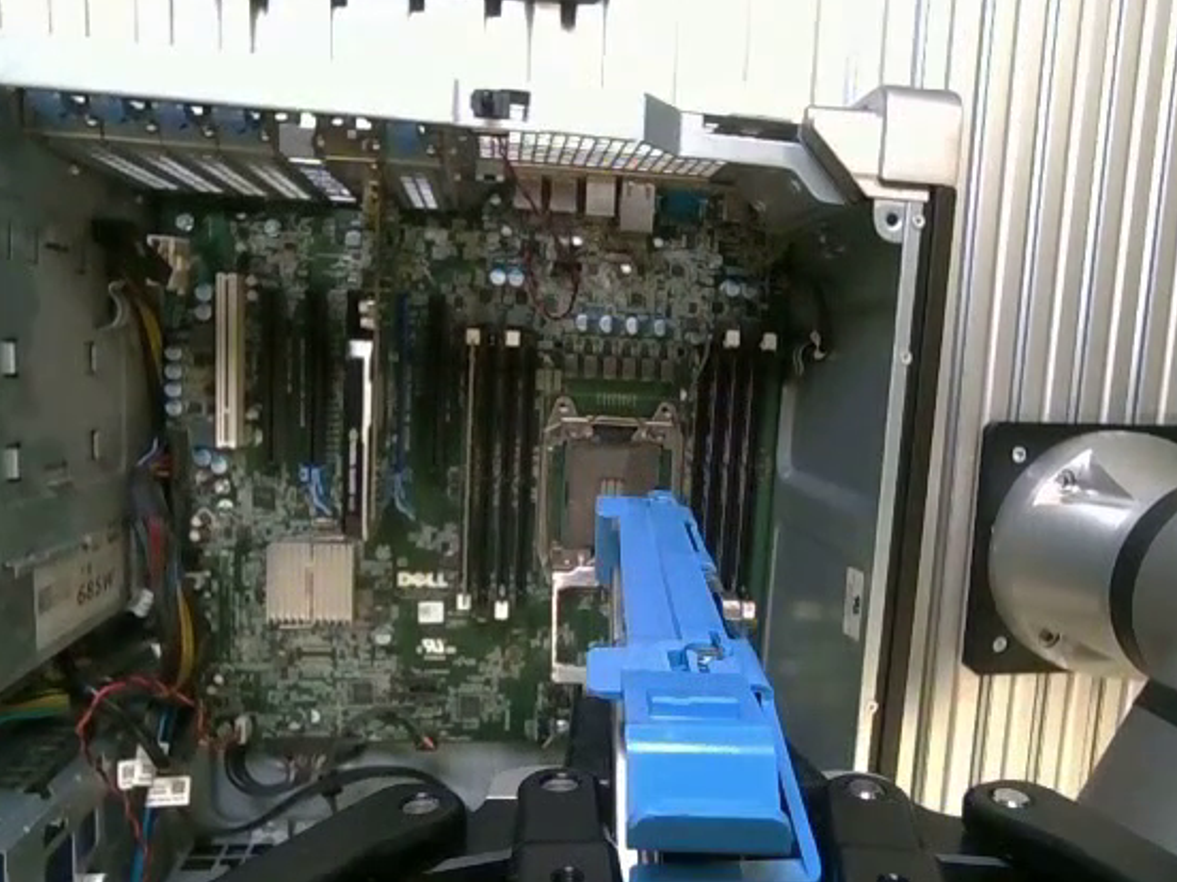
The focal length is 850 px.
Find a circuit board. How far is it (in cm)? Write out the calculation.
Pixel: (421, 390)
Edge pixels: (467, 216), (479, 738)
Size in pixels = √((479 − 467)² + (738 − 216)²) = 522 px
Actual size ≈ 28.4 cm
Distance = focal length × actual size / size in pixels = 850 × 28.4 / 522 = 46.2 cm
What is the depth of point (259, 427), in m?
0.43
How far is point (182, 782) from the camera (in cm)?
41.1
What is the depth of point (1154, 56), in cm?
50.0
